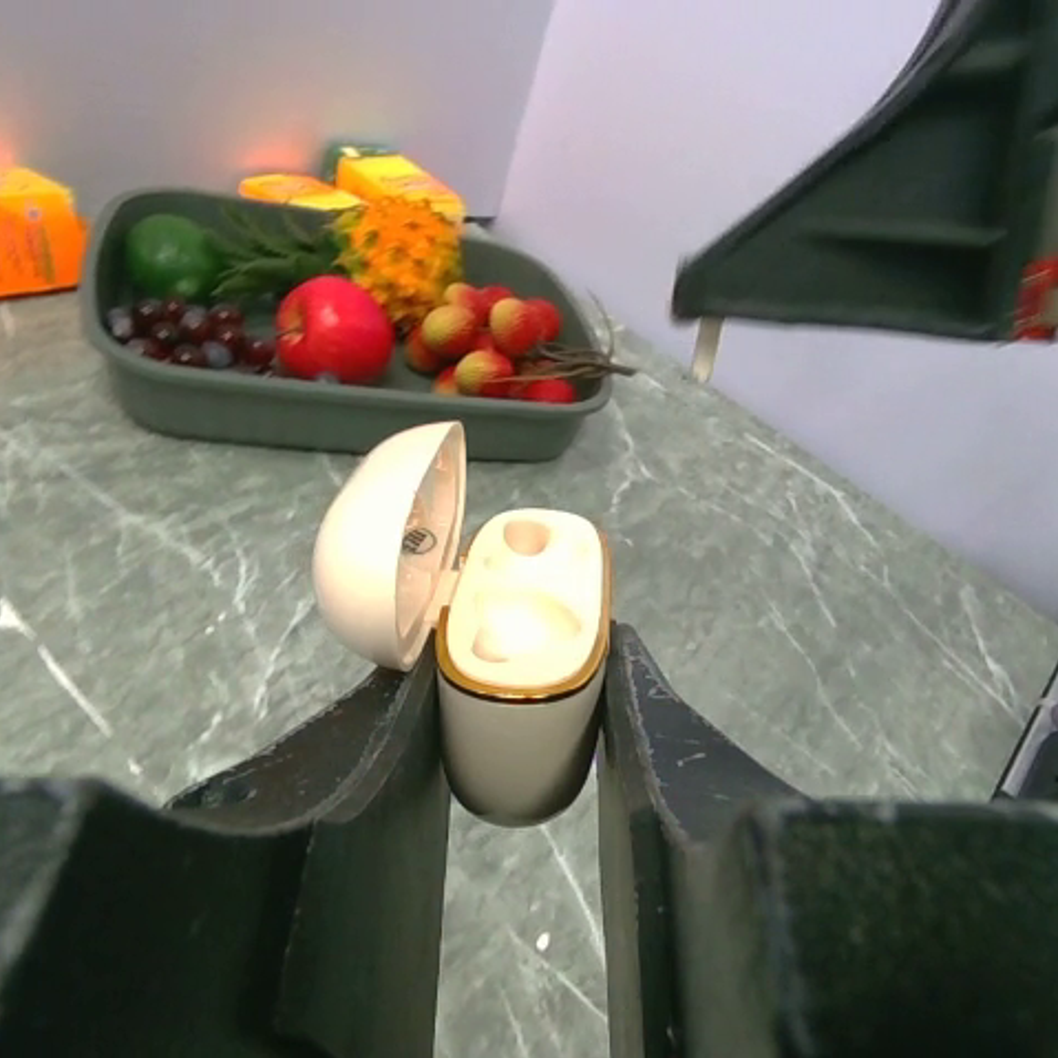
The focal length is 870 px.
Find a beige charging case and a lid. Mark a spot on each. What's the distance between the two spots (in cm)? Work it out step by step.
Beige charging case: at (515, 608), depth ≈ 12.2 cm
Lid: at (387, 540), depth ≈ 10.5 cm
Offset across the image ≈ 1.7 cm
Depth offset = 12.2 − 10.5 = 1.7 cm
Total distance = √(offset across the image² + depth offset²) = √(1.7² + 1.7²) = 2.4 cm
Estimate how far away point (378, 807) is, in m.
0.077
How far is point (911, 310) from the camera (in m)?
0.215
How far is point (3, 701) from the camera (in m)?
0.382
